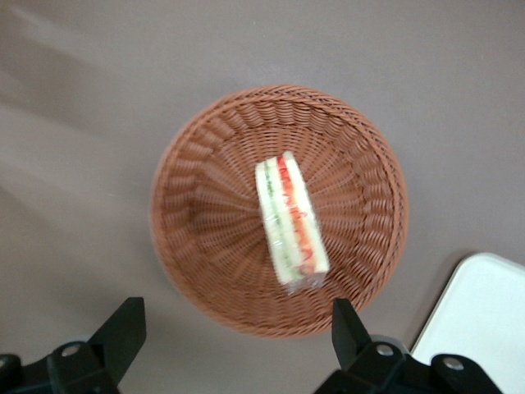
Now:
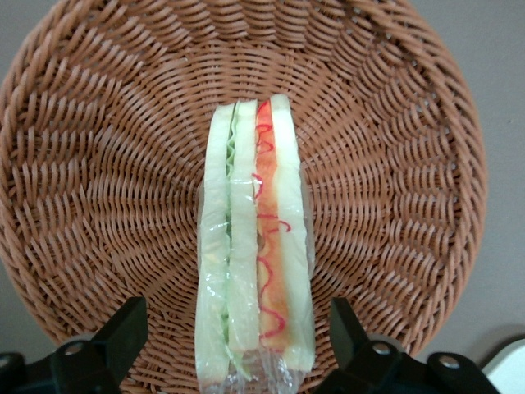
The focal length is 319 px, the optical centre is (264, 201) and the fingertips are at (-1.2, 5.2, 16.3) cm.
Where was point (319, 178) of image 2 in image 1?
[317, 188]
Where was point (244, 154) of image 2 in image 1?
[278, 186]
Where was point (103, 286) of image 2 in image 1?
[210, 276]
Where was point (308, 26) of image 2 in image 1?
[293, 114]
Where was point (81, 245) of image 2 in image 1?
[194, 255]
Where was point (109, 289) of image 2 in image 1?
[213, 277]
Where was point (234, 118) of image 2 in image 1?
[266, 168]
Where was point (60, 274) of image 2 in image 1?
[189, 271]
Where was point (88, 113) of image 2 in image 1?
[188, 182]
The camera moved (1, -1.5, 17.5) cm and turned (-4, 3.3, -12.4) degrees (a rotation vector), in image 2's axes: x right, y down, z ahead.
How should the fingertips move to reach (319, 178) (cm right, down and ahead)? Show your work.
In image 1: (317, 188)
Lens distortion: small
With the camera's turn undone = (317, 188) rotated by (4, -3.3, 12.4) degrees = (303, 176)
Disparity in x = 303 - 319 = -16 px
Pixels from centre = 303 - 264 = 39 px
Depth = (focal length * move right - pixels from centre * move ahead) / disparity = (319 * 1 - 39 * 17.5) / (-16) = (319 - 682.5) / (-16) = -363.5 / (-16) = 22.7 cm
Right of the camera = (x - centre x) * depth / focal length = (319 - 264) * 22.7 / 319 = 3.9 cm
Down from the camera = (y - centre y) * depth / focal length = (178 - 201) * 22.7 / 319 = -1.6 cm
From the fingertips = (right, down, depth) - fingertips = (3.9, -1.6, 22.7) - (-1.2, 5.2, 16.3) = (5.1, -6.8, 6.4) cm
Between the fingers? no
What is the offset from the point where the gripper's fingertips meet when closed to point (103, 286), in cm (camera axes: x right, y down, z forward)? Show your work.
In image 1: (210, 276)
Lens distortion: small
With the camera's turn undone = (210, 276) rotated by (4, -3.3, 12.4) degrees = (179, 239)
Disparity in x = 179 - 103 = 76 px
Pixels from centre = 179 - 264 = -85 px
Depth = (focal length * move right - pixels from centre * move ahead) / disparity = (319 * 1 - (-85) * 17.5) / 76 = (319 - (-1487.5)) / 76 = 1806.5 / 76 = 23.8 cm
Right of the camera = (x - centre x) * depth / focal length = (103 - 264) * 23.8 / 319 = -12.0 cm
Down from the camera = (y - centre y) * depth / focal length = (286 - 201) * 23.8 / 319 = 6.3 cm
From the fingertips = (right, down, depth) - fingertips = (-12.0, 6.3, 23.8) - (-1.2, 5.2, 16.3) = (-10.8, 1.1, 7.5) cm
Between the fingers? no
